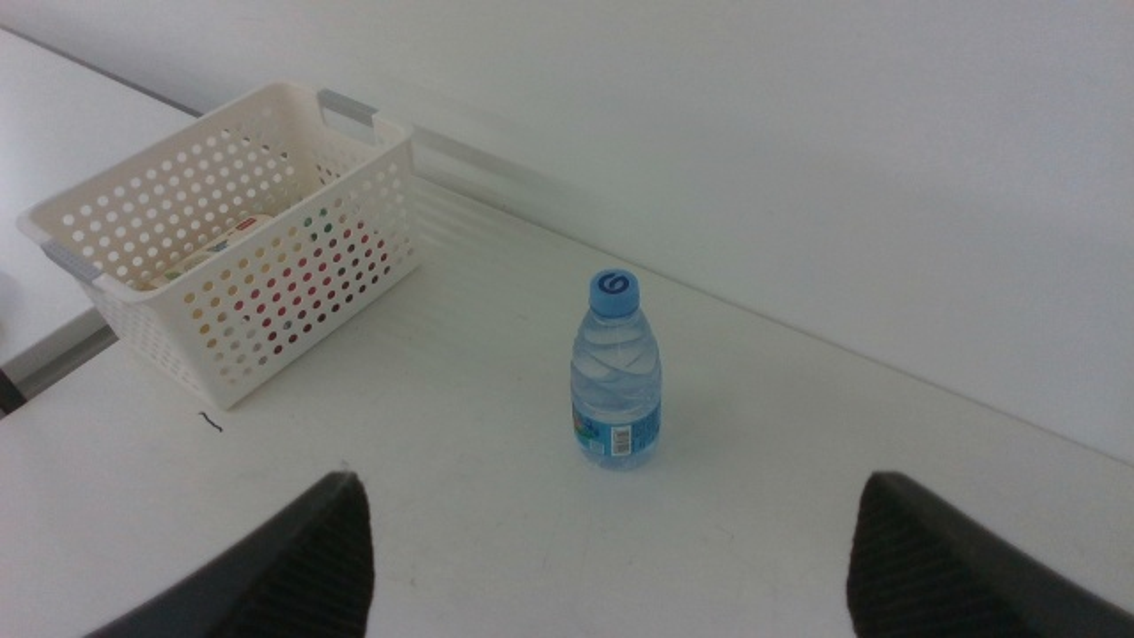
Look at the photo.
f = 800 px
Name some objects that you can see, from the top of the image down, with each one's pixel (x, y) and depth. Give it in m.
1. white plastic basket: [333, 176]; 0.794 m
2. blue plastic water bottle: [615, 380]; 0.526 m

